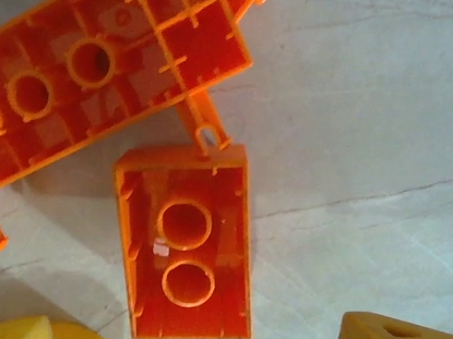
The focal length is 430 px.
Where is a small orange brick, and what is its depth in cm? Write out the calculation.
Position in the image: (184, 256)
Edge pixels: (121, 242), (250, 241)
Apparent size = √((250 − 121)² + (242 − 241)²) = 129 px
Actual size ≈ 3.1 cm
Distance = focal length × actual size / apparent size = 430 × 3.1 / 129 = 10.3 cm
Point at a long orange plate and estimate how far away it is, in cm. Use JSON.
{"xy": [52, 88], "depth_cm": 9.7}
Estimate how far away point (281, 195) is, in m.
0.122
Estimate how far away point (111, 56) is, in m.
0.093
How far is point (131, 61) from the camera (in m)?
0.106
